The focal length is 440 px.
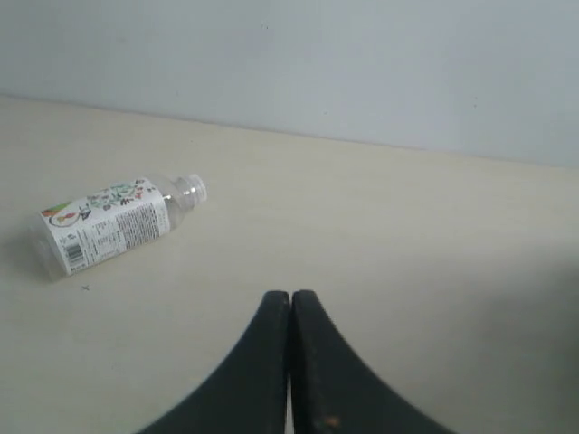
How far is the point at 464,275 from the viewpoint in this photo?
1.557ft

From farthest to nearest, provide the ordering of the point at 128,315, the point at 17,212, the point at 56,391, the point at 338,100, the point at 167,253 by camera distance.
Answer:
the point at 338,100, the point at 17,212, the point at 167,253, the point at 128,315, the point at 56,391

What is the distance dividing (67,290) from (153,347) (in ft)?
0.398

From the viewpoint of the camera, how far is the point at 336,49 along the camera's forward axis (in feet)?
2.085

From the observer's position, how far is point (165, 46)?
699 mm

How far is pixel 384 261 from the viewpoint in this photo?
1.603 feet

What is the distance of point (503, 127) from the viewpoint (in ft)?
2.114

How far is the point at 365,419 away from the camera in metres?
0.064

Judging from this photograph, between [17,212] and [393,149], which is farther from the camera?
[393,149]

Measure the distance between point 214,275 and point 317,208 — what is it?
0.165 metres

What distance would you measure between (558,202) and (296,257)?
0.363 meters

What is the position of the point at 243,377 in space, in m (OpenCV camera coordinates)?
(-0.008, 0.030, 0.076)

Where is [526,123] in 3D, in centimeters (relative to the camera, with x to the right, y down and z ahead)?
(33.6, -10.6, 63.3)

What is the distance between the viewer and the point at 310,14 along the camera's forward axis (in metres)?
0.616

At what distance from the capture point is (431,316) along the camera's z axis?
428 mm

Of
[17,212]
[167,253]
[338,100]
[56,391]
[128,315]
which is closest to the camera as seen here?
[56,391]

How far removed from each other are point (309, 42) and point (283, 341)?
1.983 feet

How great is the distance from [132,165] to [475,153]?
1.666 feet

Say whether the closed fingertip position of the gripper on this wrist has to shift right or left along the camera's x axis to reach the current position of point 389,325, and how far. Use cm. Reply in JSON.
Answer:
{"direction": "right", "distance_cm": 9.3}

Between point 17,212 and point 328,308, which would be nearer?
point 328,308

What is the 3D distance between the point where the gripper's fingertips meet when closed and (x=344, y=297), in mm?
337

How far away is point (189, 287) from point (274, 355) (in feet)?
1.270

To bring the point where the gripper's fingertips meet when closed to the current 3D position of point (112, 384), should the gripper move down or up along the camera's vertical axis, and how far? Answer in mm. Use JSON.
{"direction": "down", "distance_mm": 118}

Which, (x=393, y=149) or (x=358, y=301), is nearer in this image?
(x=358, y=301)

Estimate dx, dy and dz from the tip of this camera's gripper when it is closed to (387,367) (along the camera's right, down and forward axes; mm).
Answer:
(83, 110, 263)

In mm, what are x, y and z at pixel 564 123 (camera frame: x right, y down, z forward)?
(381, -104, 620)

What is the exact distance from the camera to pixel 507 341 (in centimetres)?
40.8
